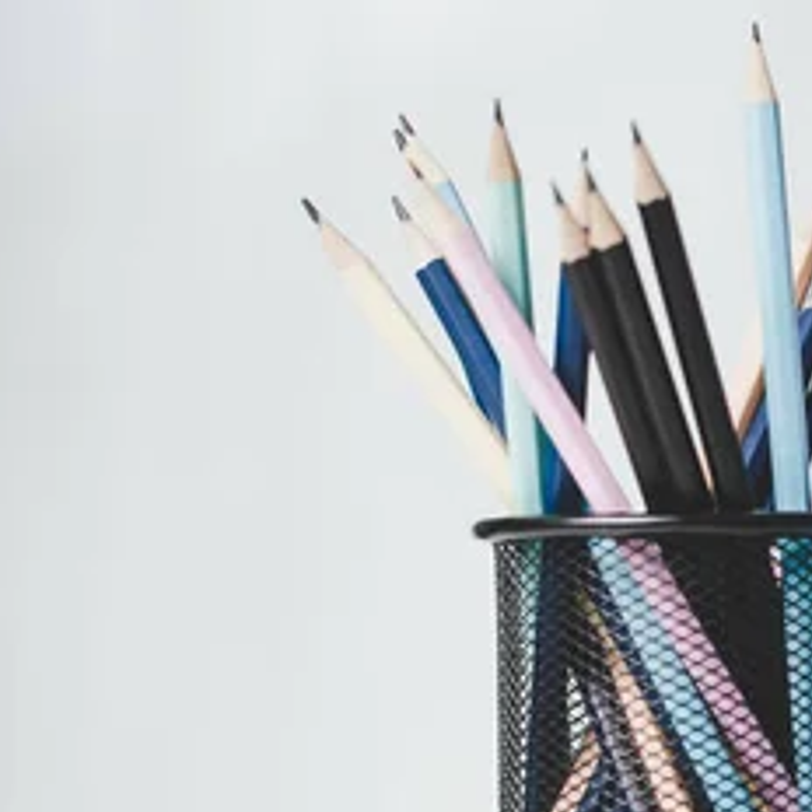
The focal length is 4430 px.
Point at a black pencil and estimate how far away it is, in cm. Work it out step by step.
Position in the image: (691, 334)
Edge pixels: (635, 127), (736, 512)
Apparent size = √((736 - 635)² + (512 - 127)²) = 398 px
Physical size ≈ 8.6 cm
Depth = focal length × physical size / apparent size = 4430 × 8.6 / 398 = 95.7 cm
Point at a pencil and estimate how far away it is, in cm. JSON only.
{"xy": [789, 470], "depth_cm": 96.9}
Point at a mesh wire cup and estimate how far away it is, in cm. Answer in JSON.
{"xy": [687, 743], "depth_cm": 95.6}
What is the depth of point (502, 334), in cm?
96.0
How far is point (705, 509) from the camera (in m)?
0.964
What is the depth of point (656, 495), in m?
0.961
